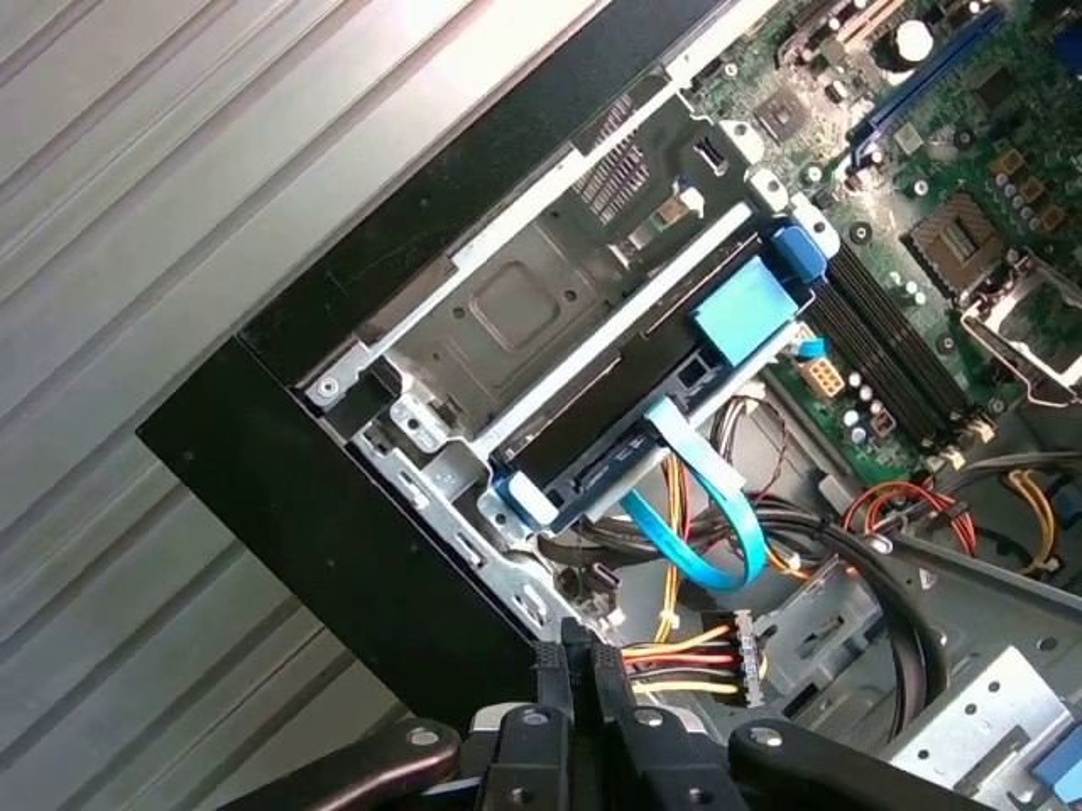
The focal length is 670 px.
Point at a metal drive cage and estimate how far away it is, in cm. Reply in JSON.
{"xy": [508, 323], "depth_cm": 33.8}
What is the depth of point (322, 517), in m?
0.167
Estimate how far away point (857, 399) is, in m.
0.336
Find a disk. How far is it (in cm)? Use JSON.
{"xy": [629, 423], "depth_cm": 19.4}
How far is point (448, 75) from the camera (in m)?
0.333
